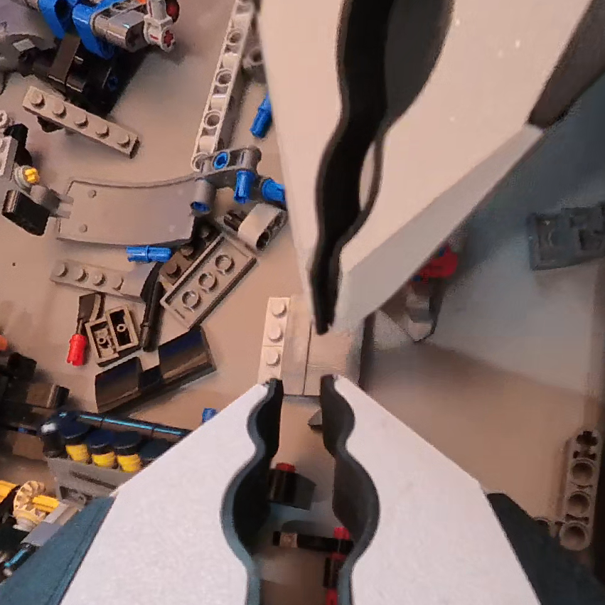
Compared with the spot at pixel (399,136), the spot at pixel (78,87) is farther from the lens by 114 millimeters.
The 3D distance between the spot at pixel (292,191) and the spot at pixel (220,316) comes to 71 millimeters.
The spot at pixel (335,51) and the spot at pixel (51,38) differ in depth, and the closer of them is the spot at pixel (335,51).
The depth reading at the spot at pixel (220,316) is 192 millimeters.
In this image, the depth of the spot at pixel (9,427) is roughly 183 millimeters.
